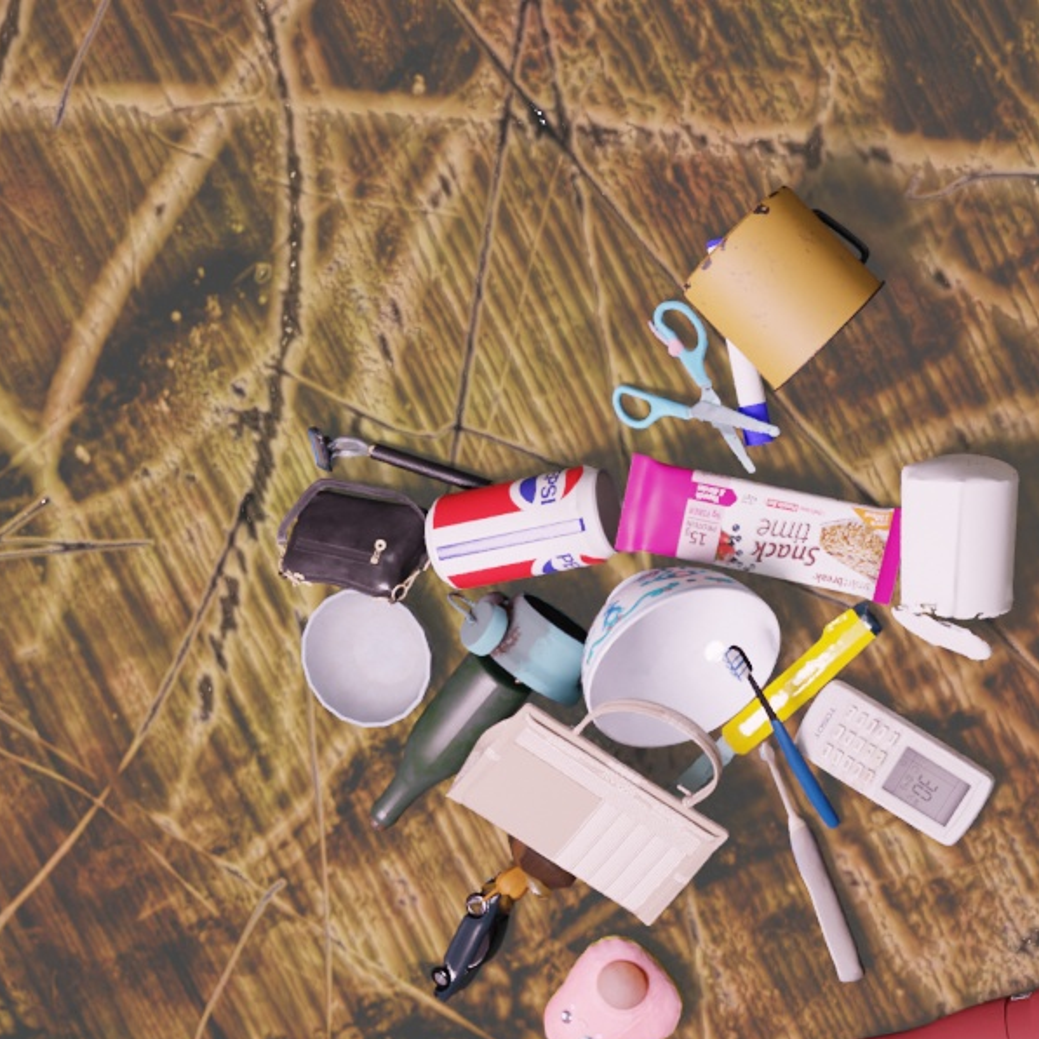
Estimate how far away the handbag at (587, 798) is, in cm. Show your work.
Endpoints: (496, 724), (707, 860)
True size ≈ 17.3 cm
Size in the image = sqrt((707 - 496)^2 + (860 - 724)^2) = 251 px
Focal length ≈ 1600 px
Depth = focal length * true size / size in the image = 1600 * 17.3 / 251 = 110.3 cm
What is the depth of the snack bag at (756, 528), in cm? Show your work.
Endpoints: (621, 501), (901, 557)
True size ≈ 19.8 cm
Size in the image = sqrt((901 - 621)^2 + (557 - 501)^2) = 286 px
Depth = focal length * true size / size in the image = 1600 * 19.8 / 286 = 110.8 cm
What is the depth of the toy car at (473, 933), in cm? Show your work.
Endpoints: (509, 868), (445, 999)
True size ≈ 11.3 cm
Size in the image = sqrt((509 - 445)^2 + (999 - 868)^2) = 146 px
Depth = focal length * true size / size in the image = 1600 * 11.3 / 146 = 123.8 cm
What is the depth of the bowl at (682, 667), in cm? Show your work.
Endpoints: (582, 657), (779, 656)
True size ≈ 13.8 cm
Size in the image = sqrt((779 - 582)^2 + (657 - 656)^2) = 197 px
Depth = focal length * true size / size in the image = 1600 * 13.8 / 197 = 112.1 cm
